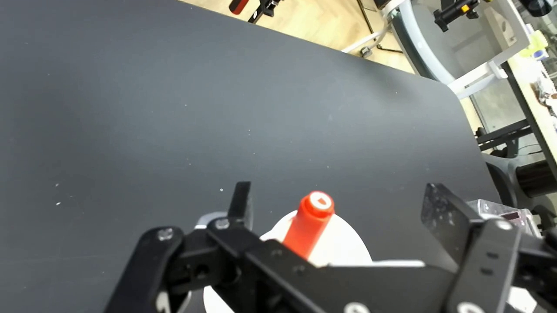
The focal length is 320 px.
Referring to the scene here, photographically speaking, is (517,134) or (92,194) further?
(517,134)

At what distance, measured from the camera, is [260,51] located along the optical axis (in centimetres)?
38.3

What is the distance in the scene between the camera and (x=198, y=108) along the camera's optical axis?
30.3cm

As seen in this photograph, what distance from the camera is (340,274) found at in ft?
0.276

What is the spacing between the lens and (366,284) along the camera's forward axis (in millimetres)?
86

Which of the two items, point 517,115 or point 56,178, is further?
point 517,115

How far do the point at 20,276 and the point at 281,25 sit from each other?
1710mm

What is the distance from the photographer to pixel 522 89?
4.714 ft

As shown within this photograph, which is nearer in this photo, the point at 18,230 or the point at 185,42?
the point at 18,230

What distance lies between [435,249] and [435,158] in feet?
0.536

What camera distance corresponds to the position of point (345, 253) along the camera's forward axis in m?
0.200

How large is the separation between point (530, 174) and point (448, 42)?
122.8 cm

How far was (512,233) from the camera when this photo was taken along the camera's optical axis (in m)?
0.109

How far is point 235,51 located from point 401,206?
29.5 cm

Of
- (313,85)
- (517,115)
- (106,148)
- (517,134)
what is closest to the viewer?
(106,148)

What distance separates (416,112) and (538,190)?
85.02 inches

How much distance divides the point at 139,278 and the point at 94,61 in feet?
0.775

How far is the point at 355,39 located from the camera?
211.1 centimetres

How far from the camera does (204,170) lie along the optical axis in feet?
0.932

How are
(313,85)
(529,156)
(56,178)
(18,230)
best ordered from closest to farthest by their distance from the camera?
(18,230) < (56,178) < (313,85) < (529,156)

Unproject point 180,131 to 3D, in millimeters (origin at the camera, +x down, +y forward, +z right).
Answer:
(-24, 284, -89)

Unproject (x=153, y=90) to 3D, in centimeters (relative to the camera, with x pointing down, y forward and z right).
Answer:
(-6.0, 28.3, -11.2)

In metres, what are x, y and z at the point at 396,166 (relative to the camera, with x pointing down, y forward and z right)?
(0.012, 0.462, 0.168)
